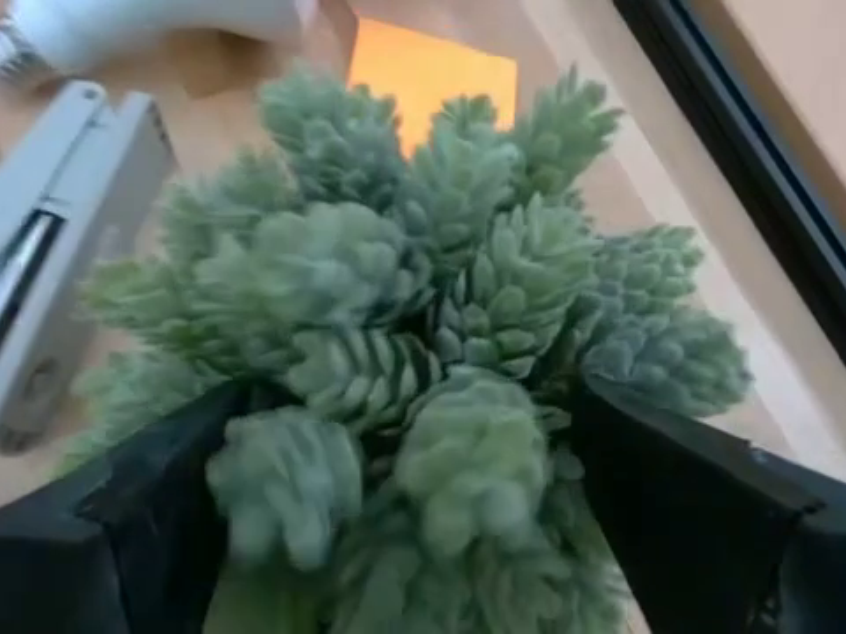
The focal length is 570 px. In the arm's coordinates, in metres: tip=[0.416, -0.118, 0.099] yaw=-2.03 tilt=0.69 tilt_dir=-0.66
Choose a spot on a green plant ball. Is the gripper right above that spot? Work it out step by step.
Green plant ball: pixel (411, 353)
Going straight down, the gripper lands at: (415, 414)
Offset right in the picture ≈ -0.004 m
Offset up in the picture ≈ 0.009 m
Picture right, in the arm's axes = (cos(yaw), sin(yaw)) = (cos(-2.03), sin(-2.03)) = (-0.443, -0.896)
Picture up, in the arm's axes = (-sin(yaw), cos(yaw)) = (0.896, -0.443)
Move = offset right × picture right + offset up × picture up = -0.004 × (-0.443, -0.896) + 0.009 × (0.896, -0.443) = (0.010, 0.000) m
Goal = tip + move = (0.416, -0.118) + (0.010, 0.000) = (0.426, -0.118) m
Distance to move = √(0.010² + 0.000²) = 0.010 m
Lined up (within 0.02 m)? 0.010 < 0.02, so yes
